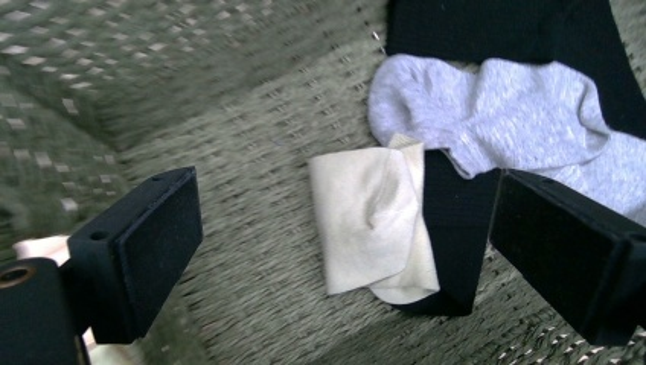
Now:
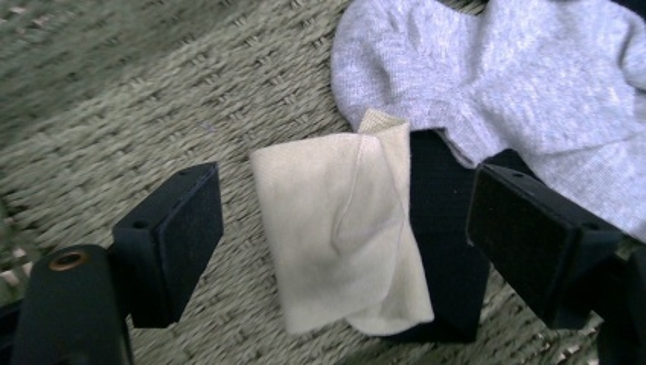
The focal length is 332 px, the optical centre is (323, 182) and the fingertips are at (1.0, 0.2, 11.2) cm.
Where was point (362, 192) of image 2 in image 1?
[390, 187]
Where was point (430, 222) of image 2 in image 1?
[438, 218]
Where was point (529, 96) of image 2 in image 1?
[510, 130]
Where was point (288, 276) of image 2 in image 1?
[333, 246]
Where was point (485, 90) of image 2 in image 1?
[478, 124]
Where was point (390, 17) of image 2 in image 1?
[412, 72]
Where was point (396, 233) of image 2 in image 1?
[413, 218]
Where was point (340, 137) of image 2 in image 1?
[375, 150]
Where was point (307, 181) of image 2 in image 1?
[350, 179]
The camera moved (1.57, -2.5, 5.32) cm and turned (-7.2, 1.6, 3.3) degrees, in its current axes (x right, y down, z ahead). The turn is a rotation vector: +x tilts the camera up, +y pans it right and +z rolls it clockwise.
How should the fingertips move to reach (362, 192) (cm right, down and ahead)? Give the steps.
Same point in image 1: (390, 187)
Lens distortion: small
Corrected for the turn = (390, 187) rotated by (7.2, -1.6, -3.3) degrees = (380, 142)
Shift in y = 142 - 192 = -50 px
Pixels from centre = 142 - 182 = -40 px
Depth = (focal length * move down - pixels from centre * move ahead) / shift = (332 * (-2.5) - (-40) * 5.32) / (-50) = (-830 - (-212.8)) / (-50) = -617.2 / (-50) = 12.3 cm
Right of the camera = (x - centre x) * depth / focal length = (362 - 323) * 12.3 / 332 = 1.4 cm
Down from the camera = (y - centre y) * depth / focal length = (192 - 182) * 12.3 / 332 = 0.4 cm
Offset = (right, down, depth) - fingertips = (1.4, 0.4, 12.3) - (1.0, 0.2, 11.2) = (0.4, 0.2, 1.1) cm
Would the fingertips close on that exact spot? maybe
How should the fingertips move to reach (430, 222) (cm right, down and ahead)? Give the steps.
Same point in image 1: (438, 218)
Lens distortion: small
Corrected for the turn = (438, 218) rotated by (7.2, -1.6, -3.3) degrees = (428, 170)
Shift in y = 170 - 222 = -52 px
Pixels from centre = 170 - 182 = -12 px
Depth = (focal length * move down - pixels from centre * move ahead) / shift = (332 * (-2.5) - (-12) * 5.32) / (-52) = (-830 - (-63.84)) / (-52) = -766.16 / (-52) = 14.7 cm
Right of the camera = (x - centre x) * depth / focal length = (430 - 323) * 14.7 / 332 = 4.7 cm
Down from the camera = (y - centre y) * depth / focal length = (222 - 182) * 14.7 / 332 = 1.8 cm
Offset = (right, down, depth) - fingertips = (4.7, 1.8, 14.7) - (1.0, 0.2, 11.2) = (3.7, 1.6, 3.5) cm
Would the fingertips close on that exact spot? no
